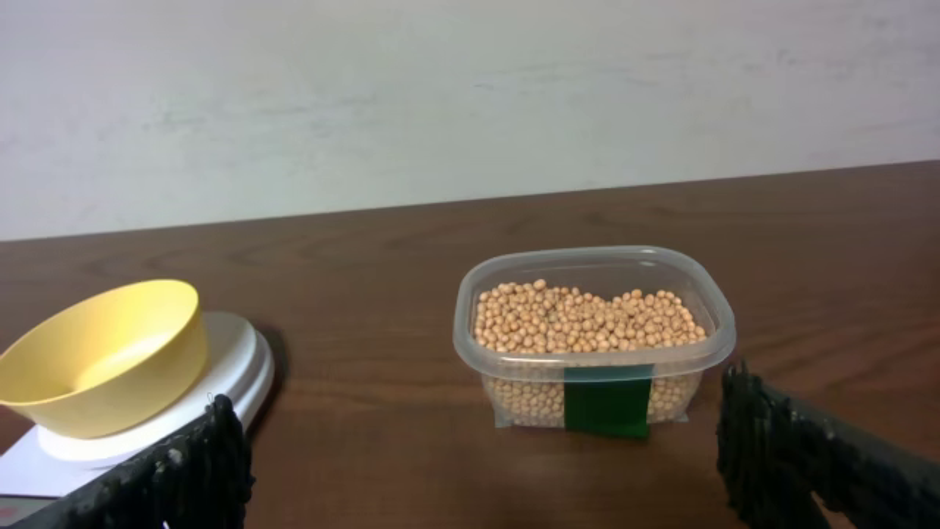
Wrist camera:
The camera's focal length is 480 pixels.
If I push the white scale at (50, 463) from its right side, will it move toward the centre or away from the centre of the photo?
away from the centre
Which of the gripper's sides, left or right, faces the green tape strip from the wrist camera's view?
right
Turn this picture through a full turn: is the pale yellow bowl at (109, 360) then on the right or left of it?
left
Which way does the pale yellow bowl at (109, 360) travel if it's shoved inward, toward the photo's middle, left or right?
right
